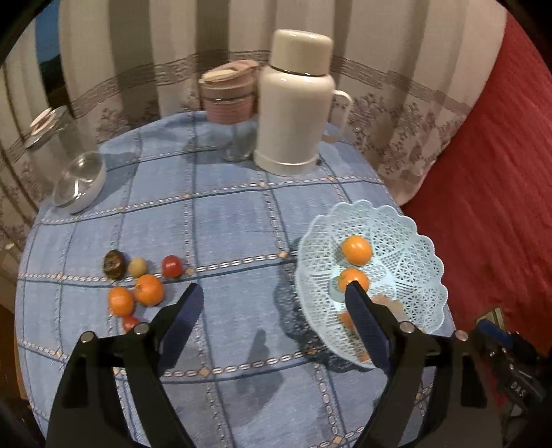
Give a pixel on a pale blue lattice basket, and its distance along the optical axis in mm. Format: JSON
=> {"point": [414, 241], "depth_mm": 266}
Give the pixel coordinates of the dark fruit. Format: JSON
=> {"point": [114, 264]}
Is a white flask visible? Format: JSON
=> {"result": true}
